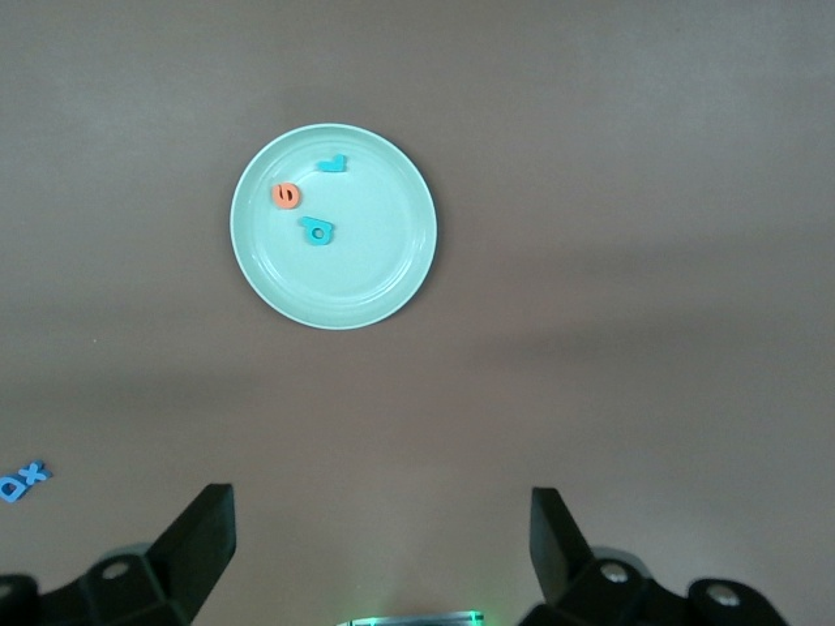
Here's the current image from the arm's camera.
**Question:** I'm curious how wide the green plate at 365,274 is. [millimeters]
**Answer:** My estimate is 200 millimeters.

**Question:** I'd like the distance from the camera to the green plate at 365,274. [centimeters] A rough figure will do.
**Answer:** Around 52 centimeters.

